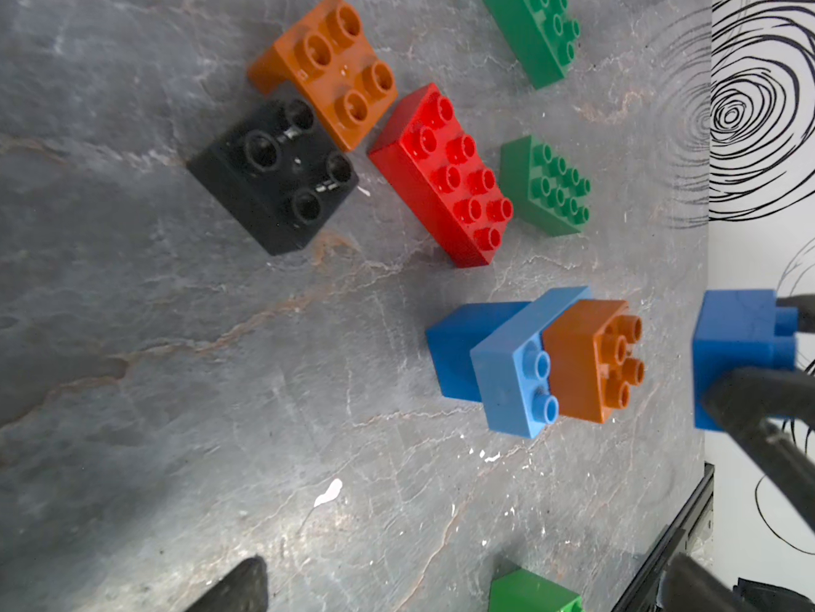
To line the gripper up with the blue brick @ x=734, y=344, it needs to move 7.6 cm right.
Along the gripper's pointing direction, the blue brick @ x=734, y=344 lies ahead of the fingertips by 3.9 cm.
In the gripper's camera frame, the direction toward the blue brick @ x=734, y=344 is up.
